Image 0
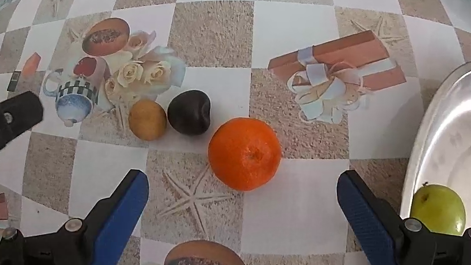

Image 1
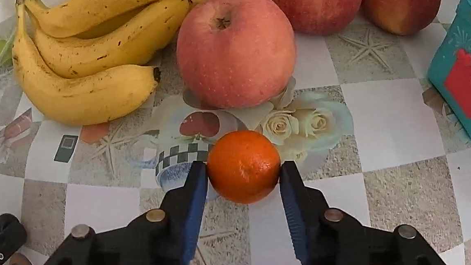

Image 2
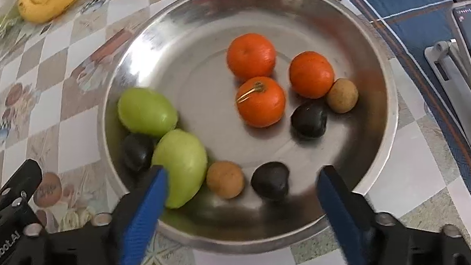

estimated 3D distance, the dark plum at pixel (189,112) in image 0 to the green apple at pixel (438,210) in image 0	15.9 centimetres
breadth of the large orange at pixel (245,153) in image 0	3.9 centimetres
